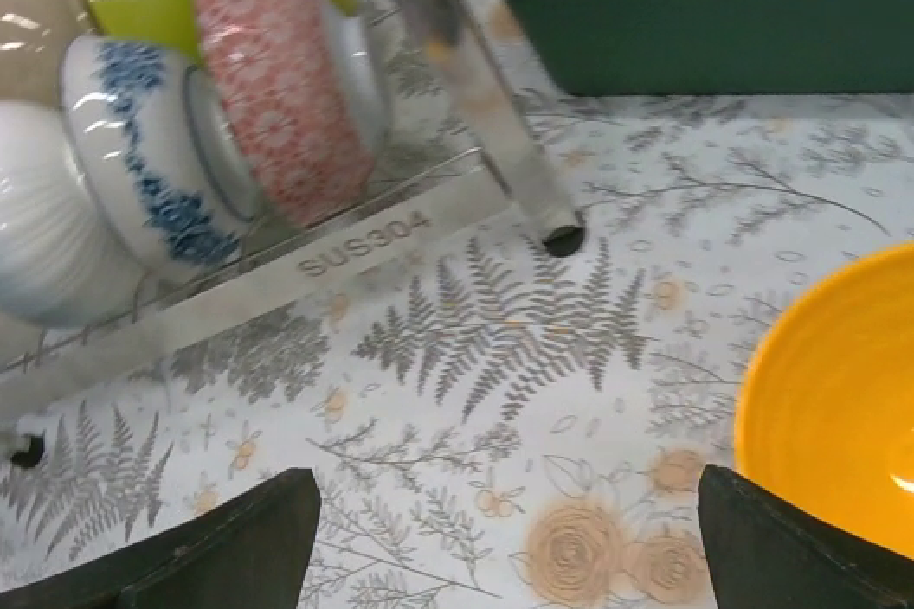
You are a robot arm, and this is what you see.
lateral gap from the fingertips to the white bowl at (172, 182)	15.0 centimetres to the left
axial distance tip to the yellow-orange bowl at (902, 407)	6.5 centimetres
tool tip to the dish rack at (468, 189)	17.1 centimetres
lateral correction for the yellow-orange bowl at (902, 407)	Right
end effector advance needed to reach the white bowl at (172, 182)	18.2 centimetres
